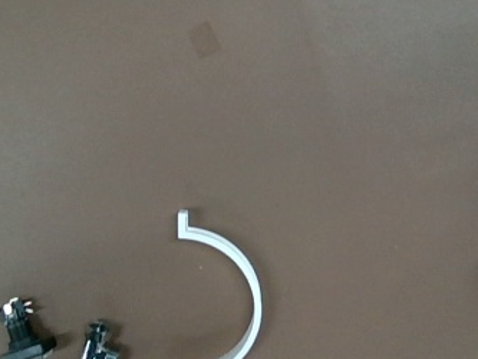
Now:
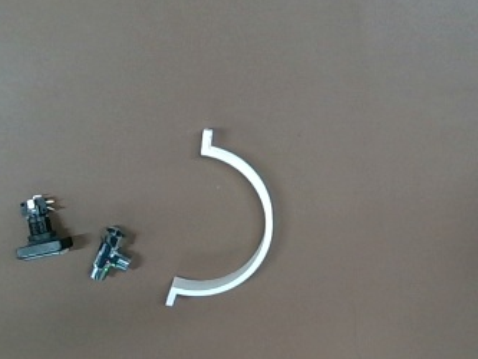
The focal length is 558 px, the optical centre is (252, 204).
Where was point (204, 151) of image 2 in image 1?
[181, 233]
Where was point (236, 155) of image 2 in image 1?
[214, 233]
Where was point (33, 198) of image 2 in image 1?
[10, 302]
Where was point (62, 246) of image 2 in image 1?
[45, 349]
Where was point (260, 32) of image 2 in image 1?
[224, 107]
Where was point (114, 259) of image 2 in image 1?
[101, 355]
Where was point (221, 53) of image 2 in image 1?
[187, 133]
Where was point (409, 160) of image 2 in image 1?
[393, 216]
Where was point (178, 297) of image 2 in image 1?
out of view
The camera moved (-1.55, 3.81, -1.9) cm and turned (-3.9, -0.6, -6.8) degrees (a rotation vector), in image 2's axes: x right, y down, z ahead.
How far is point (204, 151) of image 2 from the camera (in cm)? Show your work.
In image 1: (181, 233)
Lens distortion: small
With the camera's turn undone = (181, 233) rotated by (3.9, 0.6, 6.8) degrees = (186, 187)
Disparity in y = 187 - 151 = 36 px
Pixels from centre = 187 - 204 = -17 px
Depth = (focal length * move down - pixels from centre * move ahead) / disparity = (558 * 3.81 - (-17) * (-1.9)) / 36 = (2125.98 - 32.3) / 36 = 2093.68 / 36 = 58.2 cm
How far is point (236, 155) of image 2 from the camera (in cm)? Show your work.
In image 1: (214, 233)
Lens distortion: small
With the camera's turn undone = (214, 233) rotated by (3.9, 0.6, 6.8) degrees = (219, 191)
Disparity in y = 191 - 155 = 36 px
Pixels from centre = 191 - 204 = -13 px
Depth = (focal length * move down - pixels from centre * move ahead) / disparity = (558 * 3.81 - (-13) * (-1.9)) / 36 = (2125.98 - 24.7) / 36 = 2101.28 / 36 = 58.4 cm
